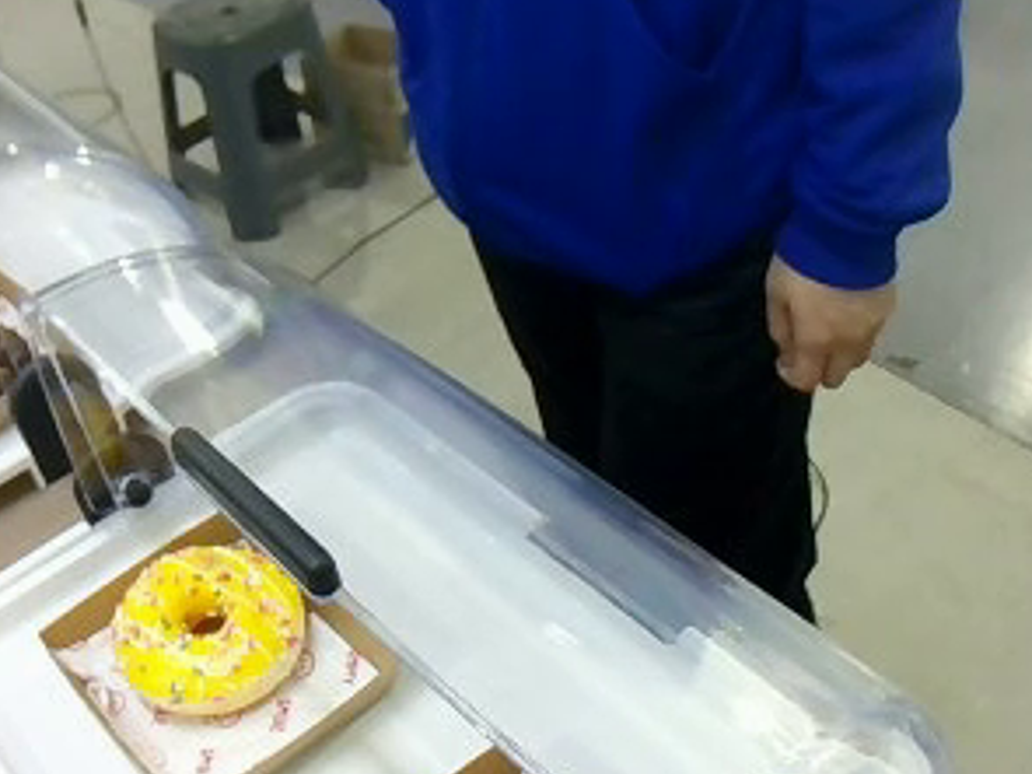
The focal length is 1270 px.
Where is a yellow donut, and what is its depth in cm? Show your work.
Pixel: (211, 625)
Edge pixels: (113, 632), (306, 632)
Size in pixels = 306 − 113 = 193 px
Actual size ≈ 9.5 cm
Distance = focal length × actual size / size in pixels = 1270 × 9.5 / 193 = 62.5 cm
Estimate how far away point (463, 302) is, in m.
2.304
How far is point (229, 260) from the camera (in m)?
0.667
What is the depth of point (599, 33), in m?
0.650
